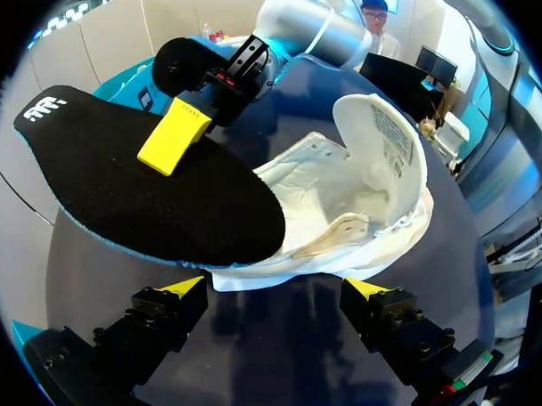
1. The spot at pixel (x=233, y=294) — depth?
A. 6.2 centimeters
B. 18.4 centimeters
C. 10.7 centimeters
B.
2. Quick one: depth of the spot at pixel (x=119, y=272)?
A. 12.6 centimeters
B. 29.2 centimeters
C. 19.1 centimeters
C.
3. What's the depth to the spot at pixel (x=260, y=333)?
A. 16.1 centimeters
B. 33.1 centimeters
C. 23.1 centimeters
A.
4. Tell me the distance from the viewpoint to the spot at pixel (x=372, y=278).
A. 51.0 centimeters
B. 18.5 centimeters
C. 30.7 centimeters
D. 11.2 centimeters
B.
